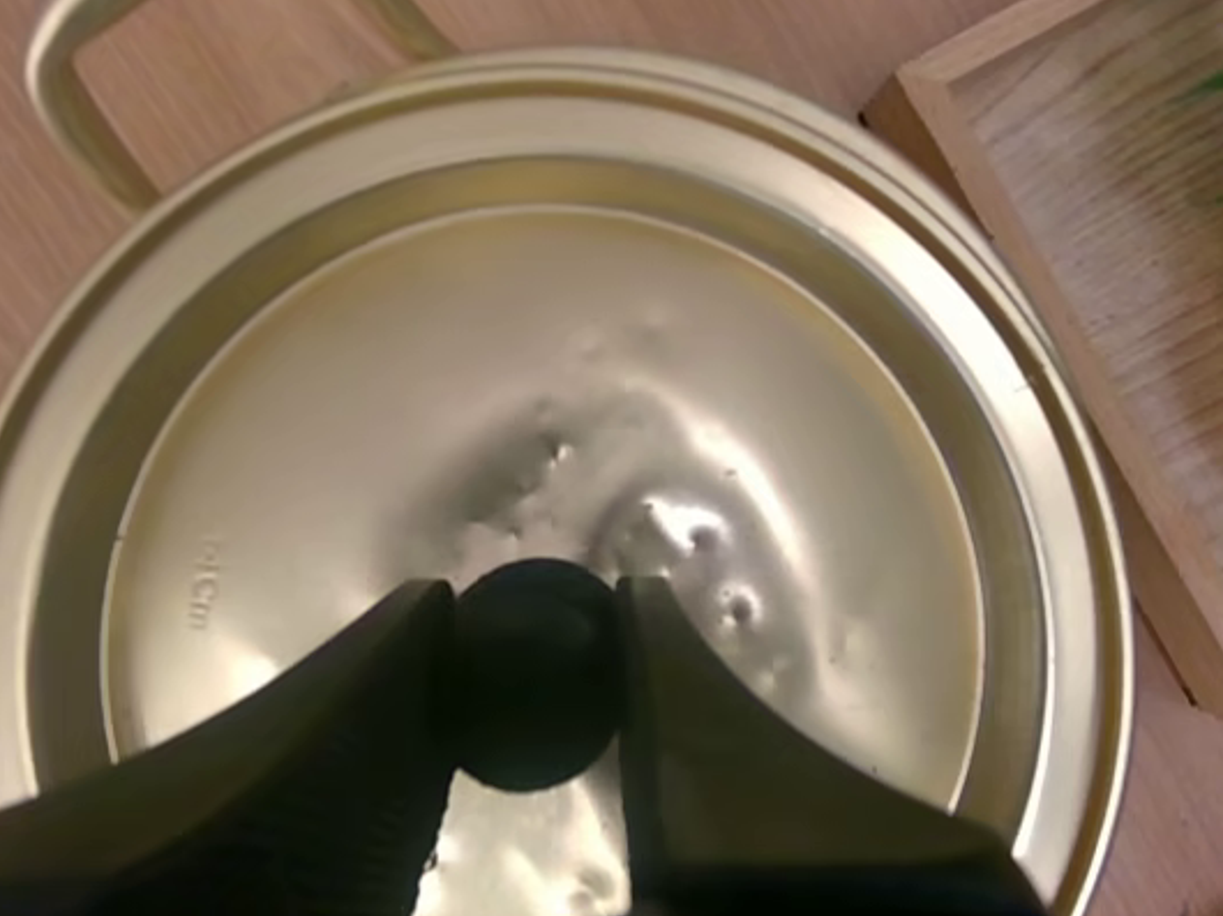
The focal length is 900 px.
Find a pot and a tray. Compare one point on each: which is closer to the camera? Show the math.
Pot: pixel (603, 308), depth ≈ 14.3 cm
Tray: pixel (1182, 301), depth ≈ 20.3 cm
Depths: 14.3 < 20.3
Closer: pot
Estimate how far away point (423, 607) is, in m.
0.118
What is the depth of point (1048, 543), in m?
0.136
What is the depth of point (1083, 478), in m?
0.135
